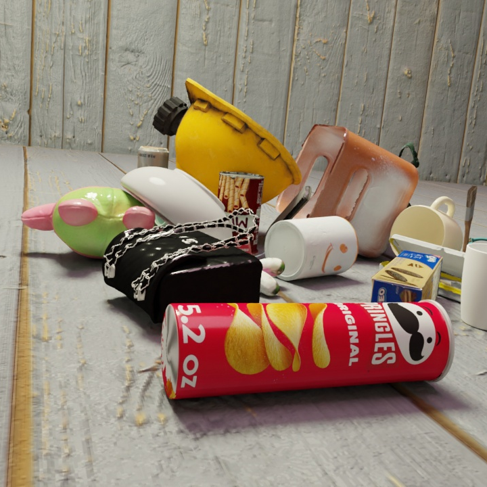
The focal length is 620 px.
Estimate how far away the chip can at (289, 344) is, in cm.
48.2
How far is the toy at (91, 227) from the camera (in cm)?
84.3
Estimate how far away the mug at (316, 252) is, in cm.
84.8
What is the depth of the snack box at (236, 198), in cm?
94.3
